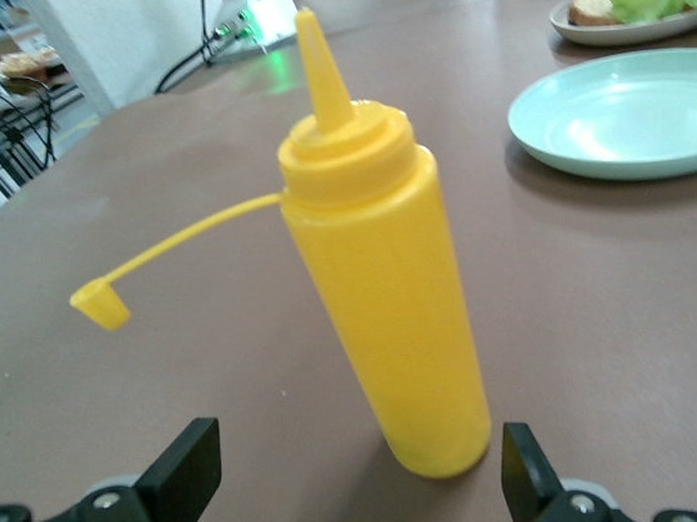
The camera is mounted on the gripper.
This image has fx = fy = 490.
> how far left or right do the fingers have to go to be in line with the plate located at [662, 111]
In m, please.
right: 0.23 m
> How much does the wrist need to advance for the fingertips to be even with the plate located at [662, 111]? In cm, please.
24 cm
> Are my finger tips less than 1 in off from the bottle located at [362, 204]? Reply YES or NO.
NO
